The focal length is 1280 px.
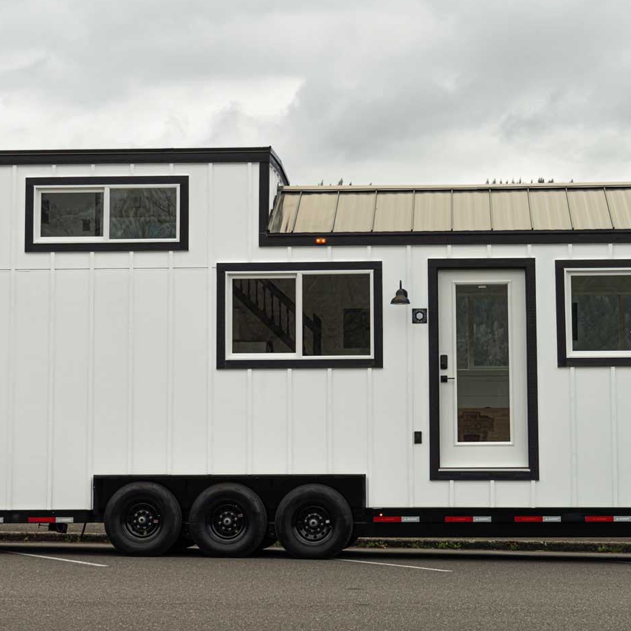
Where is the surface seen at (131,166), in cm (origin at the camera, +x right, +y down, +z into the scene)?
(-194, -157, 1349)

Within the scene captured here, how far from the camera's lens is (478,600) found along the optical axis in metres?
9.91

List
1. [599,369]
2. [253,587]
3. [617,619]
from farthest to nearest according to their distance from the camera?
1. [599,369]
2. [253,587]
3. [617,619]

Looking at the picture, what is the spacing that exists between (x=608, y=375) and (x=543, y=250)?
4.66 ft

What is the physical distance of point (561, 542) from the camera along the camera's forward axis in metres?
14.4

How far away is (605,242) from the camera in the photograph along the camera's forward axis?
1305 centimetres

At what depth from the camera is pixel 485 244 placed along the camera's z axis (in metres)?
13.2

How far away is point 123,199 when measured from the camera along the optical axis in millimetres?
13511

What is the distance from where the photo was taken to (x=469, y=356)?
13294 mm

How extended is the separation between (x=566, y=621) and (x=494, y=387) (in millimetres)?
4520

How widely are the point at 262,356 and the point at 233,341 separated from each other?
34cm

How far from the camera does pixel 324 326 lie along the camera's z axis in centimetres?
1322

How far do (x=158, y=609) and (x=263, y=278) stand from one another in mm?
4778

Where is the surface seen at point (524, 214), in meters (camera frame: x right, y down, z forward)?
(2.19, -1.06, 13.39)

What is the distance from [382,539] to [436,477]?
225 centimetres

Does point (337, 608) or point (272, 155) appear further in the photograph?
point (272, 155)

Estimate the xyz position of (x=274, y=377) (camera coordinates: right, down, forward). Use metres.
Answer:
(-0.42, 0.64, 13.17)

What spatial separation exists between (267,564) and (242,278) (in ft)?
9.74

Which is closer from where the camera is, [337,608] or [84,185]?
[337,608]

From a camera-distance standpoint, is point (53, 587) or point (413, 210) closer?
point (53, 587)

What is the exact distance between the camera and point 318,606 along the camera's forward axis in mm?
9581

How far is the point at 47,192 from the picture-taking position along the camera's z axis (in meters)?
13.6

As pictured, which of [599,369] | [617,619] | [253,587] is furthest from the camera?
[599,369]
